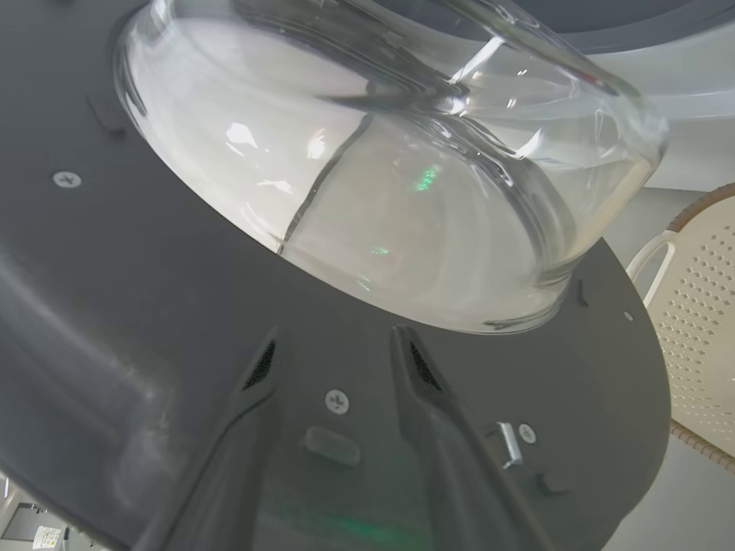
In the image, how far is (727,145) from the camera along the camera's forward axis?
0.320m

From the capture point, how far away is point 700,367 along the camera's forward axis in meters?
0.386

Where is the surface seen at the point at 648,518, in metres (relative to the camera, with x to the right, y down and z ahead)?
(0.327, 0.284, 0.453)

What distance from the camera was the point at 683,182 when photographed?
42.3cm

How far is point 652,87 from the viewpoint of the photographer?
0.295 m

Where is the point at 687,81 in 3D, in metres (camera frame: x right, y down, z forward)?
(0.227, -0.138, 0.277)

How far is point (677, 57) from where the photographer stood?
260 millimetres

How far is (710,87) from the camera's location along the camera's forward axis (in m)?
0.273

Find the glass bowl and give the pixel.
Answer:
(377, 192)

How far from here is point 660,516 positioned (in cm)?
44.4

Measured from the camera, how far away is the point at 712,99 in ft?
0.931
